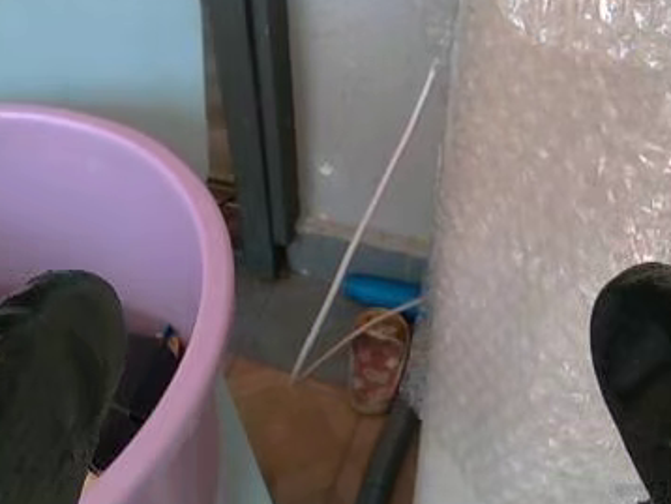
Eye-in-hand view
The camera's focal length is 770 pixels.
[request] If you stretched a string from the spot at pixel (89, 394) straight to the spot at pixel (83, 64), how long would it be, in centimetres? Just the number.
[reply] 44.0
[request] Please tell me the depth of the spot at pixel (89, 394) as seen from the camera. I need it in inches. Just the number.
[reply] 3.6
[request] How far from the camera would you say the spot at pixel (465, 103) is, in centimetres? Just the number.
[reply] 28.5
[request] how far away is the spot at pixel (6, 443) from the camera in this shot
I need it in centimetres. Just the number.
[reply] 6.5
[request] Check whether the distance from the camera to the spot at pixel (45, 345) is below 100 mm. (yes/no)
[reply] Yes.
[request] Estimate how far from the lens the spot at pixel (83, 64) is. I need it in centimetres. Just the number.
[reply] 48.7
